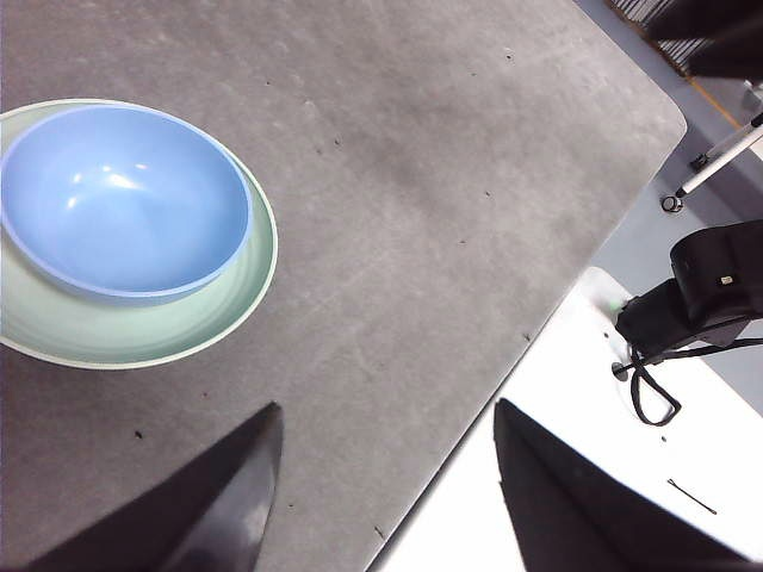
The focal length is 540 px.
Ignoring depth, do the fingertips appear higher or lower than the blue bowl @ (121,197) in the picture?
In the picture, the fingertips appear lower than the blue bowl @ (121,197).
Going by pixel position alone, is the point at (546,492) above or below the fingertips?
The point at (546,492) appears below the fingertips in the photo.
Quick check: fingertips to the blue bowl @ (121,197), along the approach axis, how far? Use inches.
Approximately 10.0 inches.
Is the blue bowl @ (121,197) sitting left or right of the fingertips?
Left, I think.
